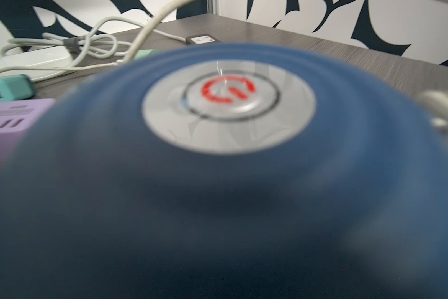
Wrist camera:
sideways offset the teal cube adapter located at x=11, y=88 vs gripper
[A] 260 mm left [B] 260 mm right
A

Depth reading at the teal cube adapter located at x=11, y=88?
[A] 62 mm [B] 95 mm [C] 145 mm [D] 221 mm
D

